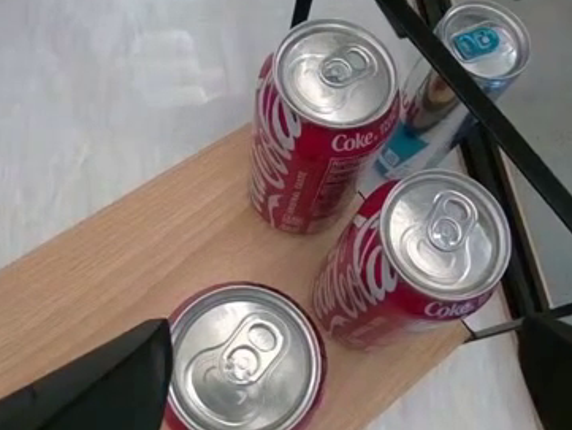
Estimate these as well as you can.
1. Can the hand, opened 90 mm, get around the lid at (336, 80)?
yes
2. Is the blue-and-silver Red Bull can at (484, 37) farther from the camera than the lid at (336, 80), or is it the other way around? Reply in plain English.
From the camera's viewpoint, the farther of the blue-and-silver Red Bull can at (484, 37) and the lid at (336, 80) is the blue-and-silver Red Bull can.
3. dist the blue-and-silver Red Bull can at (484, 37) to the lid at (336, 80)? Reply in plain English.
Straight-line distance, the blue-and-silver Red Bull can at (484, 37) to the lid at (336, 80): 118 mm.
